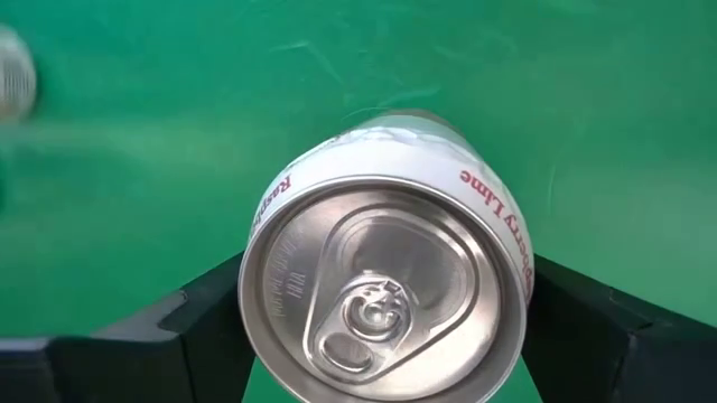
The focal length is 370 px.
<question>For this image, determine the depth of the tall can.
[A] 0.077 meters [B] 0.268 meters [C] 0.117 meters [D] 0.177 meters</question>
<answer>A</answer>
